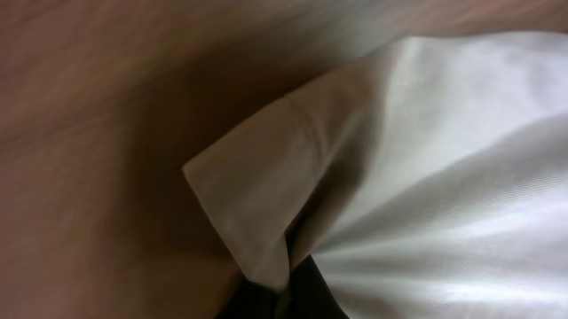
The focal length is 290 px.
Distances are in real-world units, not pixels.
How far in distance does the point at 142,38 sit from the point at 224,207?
0.056 m

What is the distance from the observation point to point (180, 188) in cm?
9.6

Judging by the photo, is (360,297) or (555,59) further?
(360,297)

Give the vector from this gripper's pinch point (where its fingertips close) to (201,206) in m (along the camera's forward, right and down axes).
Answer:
(0.000, -0.027, -0.018)

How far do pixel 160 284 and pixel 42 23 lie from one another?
9.2cm

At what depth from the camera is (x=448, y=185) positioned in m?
0.098

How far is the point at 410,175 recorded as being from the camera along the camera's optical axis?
0.321 ft

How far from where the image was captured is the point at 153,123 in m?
0.090

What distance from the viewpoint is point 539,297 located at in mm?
104

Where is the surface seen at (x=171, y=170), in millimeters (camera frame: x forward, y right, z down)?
(95, -37, 3)

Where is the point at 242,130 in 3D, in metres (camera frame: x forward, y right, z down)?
(0.091, -0.013, -0.009)

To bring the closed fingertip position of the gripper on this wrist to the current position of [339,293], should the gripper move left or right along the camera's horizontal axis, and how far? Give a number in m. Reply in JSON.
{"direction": "right", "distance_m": 0.020}

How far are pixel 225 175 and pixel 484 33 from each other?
0.290 feet

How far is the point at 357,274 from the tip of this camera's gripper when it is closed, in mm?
28

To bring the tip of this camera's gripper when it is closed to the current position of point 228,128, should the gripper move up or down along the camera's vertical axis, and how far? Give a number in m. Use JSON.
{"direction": "up", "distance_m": 0.043}

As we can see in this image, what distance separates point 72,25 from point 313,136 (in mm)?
78

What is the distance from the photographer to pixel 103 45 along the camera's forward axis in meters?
0.084

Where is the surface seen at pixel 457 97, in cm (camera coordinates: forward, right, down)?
(9.1, 5.5, -2.0)

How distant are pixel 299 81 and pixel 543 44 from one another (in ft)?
0.233

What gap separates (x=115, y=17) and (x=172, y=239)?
2.83 inches

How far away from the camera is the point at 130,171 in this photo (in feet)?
0.309

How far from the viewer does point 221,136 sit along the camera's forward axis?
9.1cm

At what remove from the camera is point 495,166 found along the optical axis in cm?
9.6
